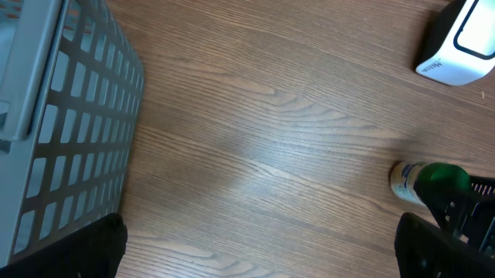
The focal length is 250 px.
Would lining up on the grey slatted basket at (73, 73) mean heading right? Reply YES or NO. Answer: NO
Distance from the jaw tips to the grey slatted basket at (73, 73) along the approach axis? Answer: 10.4 cm
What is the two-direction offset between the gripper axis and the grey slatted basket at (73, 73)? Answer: left by 12.1 cm, up by 3.7 cm
